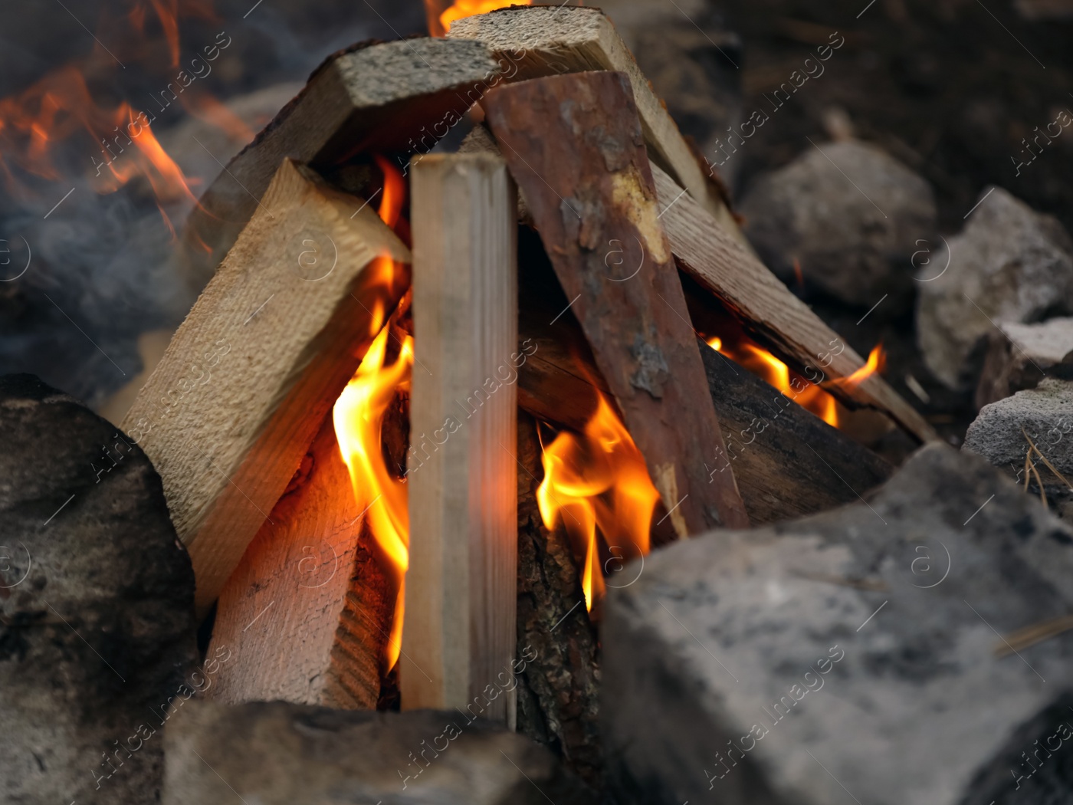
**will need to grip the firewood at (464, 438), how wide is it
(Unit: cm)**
4.7 cm

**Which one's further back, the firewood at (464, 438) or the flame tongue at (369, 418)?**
the flame tongue

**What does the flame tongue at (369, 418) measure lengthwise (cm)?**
27.0 cm

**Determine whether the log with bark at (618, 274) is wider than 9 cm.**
no

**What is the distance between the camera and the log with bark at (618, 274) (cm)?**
53.6 cm

